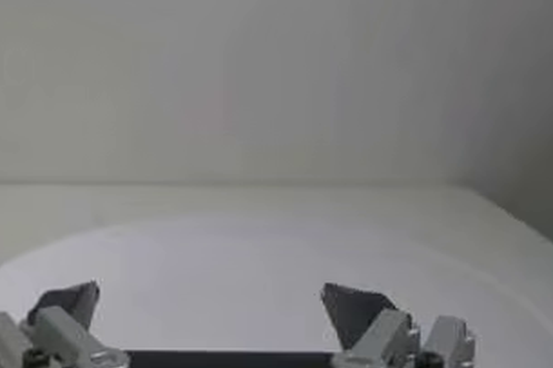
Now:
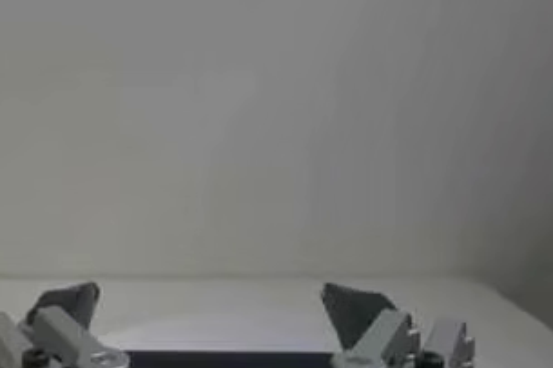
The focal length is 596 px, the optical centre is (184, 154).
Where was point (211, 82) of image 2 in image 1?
out of view
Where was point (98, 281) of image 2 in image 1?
[77, 187]
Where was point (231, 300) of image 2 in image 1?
[211, 205]
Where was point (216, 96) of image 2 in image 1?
out of view
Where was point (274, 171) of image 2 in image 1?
[260, 72]
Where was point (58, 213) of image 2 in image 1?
[34, 116]
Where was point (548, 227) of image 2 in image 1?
[546, 134]
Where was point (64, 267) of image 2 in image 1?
[41, 172]
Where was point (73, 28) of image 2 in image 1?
out of view
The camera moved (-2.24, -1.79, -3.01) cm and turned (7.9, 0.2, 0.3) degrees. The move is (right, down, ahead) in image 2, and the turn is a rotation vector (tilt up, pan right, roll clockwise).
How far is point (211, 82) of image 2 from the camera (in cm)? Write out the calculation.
Match in image 1: out of view, so can't triangulate
Depth by eye ≈ 64.2 cm
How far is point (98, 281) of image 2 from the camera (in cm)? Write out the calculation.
Match in image 1: (77, 187)
Lens distortion: small
With the camera's turn undone = (77, 187) rotated by (-7.9, -0.2, -0.3) degrees = (73, 271)
Shift in x = 73 − 98 = -25 px
Pixels from centre = 73 − 184 = -111 px
Depth = (focal length × move right − pixels from centre × move ahead) ÷ shift = (596 × (-2.24) − (-111) × (-3.01)) ÷ (-25) = (-1335.04 − 334.11) ÷ (-25) = -1669.15 ÷ (-25) = 66.8 cm
